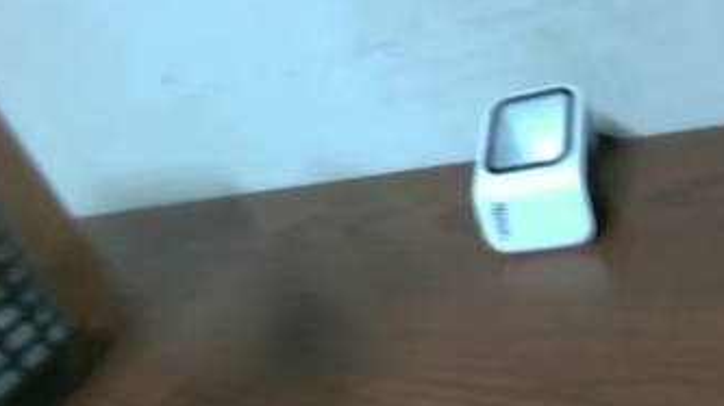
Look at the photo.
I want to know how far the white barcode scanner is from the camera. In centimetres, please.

50.7

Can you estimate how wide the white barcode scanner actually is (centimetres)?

8.6

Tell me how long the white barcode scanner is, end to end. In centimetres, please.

12.9

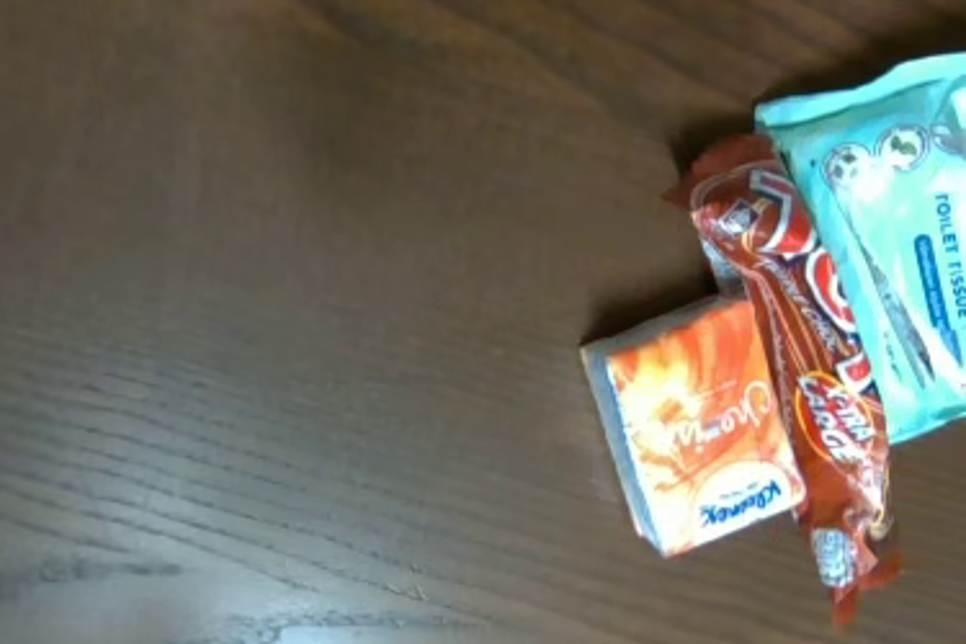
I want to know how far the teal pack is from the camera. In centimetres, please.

25.1

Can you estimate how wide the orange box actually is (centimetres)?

5.3

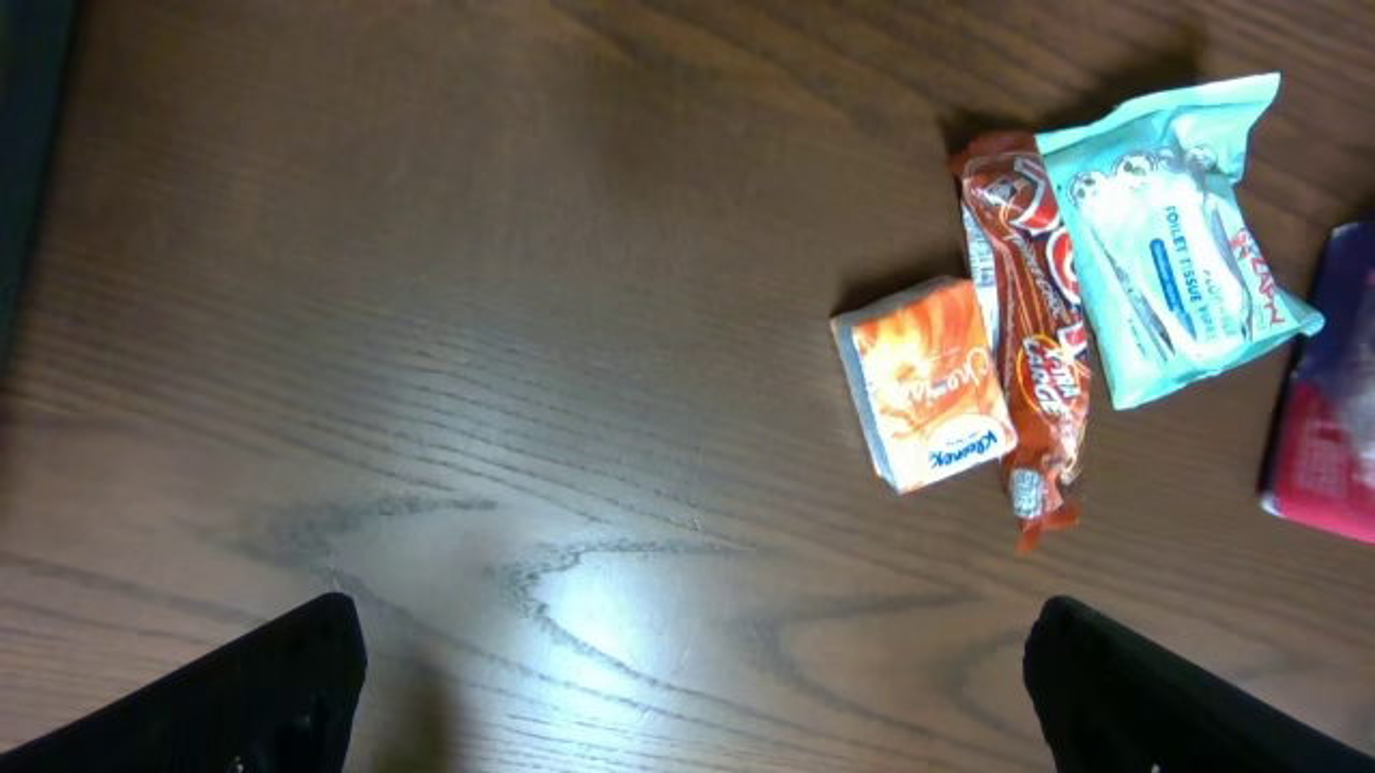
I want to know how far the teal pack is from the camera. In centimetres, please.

25.7

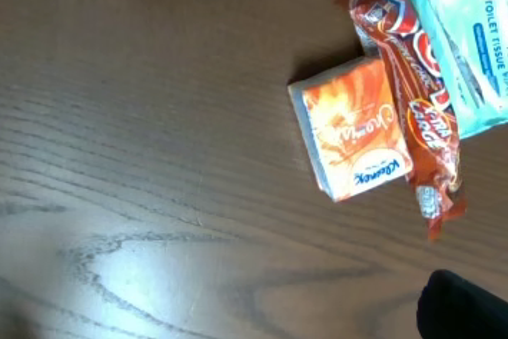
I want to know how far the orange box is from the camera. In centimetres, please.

25.9

